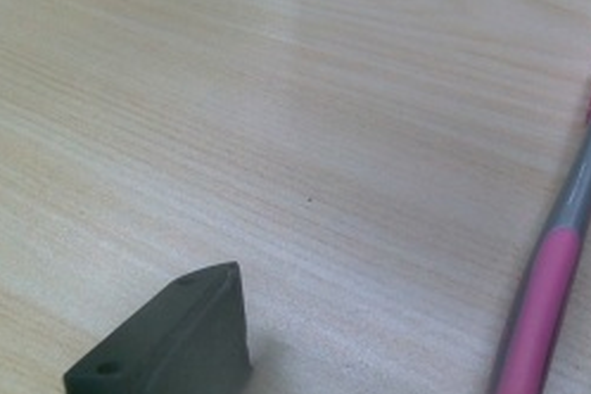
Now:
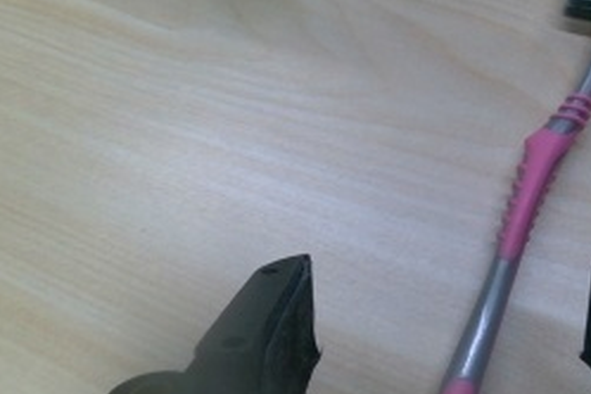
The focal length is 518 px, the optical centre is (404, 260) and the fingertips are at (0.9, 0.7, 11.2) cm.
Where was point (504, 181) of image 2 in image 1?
[585, 84]
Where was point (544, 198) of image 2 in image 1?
out of view
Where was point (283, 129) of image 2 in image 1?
[364, 35]
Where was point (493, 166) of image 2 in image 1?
[573, 72]
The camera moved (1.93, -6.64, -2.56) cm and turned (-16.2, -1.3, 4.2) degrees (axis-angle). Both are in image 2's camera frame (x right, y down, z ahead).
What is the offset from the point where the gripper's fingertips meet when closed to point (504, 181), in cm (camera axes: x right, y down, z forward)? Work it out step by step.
Same point in image 1: (585, 84)
Lens distortion: small
Corrected for the turn = (585, 84) rotated by (16.2, 1.3, -4.2) degrees = (607, -121)
Parallax in y = -121 - 181 = -302 px
Pixels from centre = -121 - 260 = -381 px
Depth = (focal length · move down - pixels from centre · move ahead) / parallax = (518 · (-6.64) - (-381) · (-2.56)) / (-302) = (-3439.52 - 975.36) / (-302) = -4414.88 / (-302) = 14.6 cm
Right of the camera = (x - centre x) · depth / focal length = (504 - 404) · 14.6 / 518 = 2.8 cm
Down from the camera = (y - centre y) · depth / focal length = (181 - 260) · 14.6 / 518 = -2.2 cm
Offset = (right, down, depth) - fingertips = (2.8, -2.2, 14.6) - (0.9, 0.7, 11.2) = (1.9, -2.9, 3.4) cm
Is that point where the fingertips would close? no
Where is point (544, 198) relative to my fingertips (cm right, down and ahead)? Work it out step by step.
Same point in image 1: out of view, so can't triangulate
Estimated depth ≈ 14.2 cm
Right of the camera = (x - centre x) · depth / focal length = (544 - 404) · 14.2 / 518 = 3.8 cm
Down from the camera = (y - centre y) · depth / focal length = (198 - 260) · 14.2 / 518 = -1.7 cm
Offset = (right, down, depth) - fingertips = (3.8, -1.7, 14.2) - (0.9, 0.7, 11.2) = (2.9, -2.4, 3.0) cm
Is that point where the fingertips would close? no
